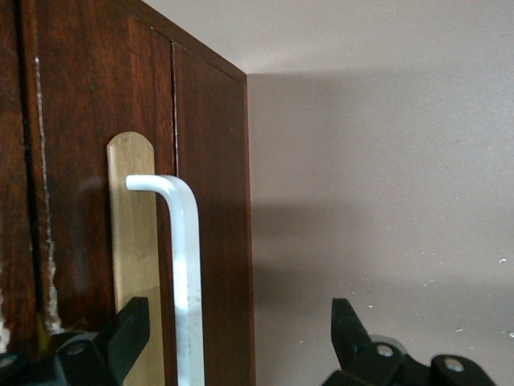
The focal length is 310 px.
Tell me whether the drawer located at (97, 160) is left or right of the end effector.

left

Gripper vs the drawer located at (97, 160) in the camera picture: move up or move down to point straight at it?

up

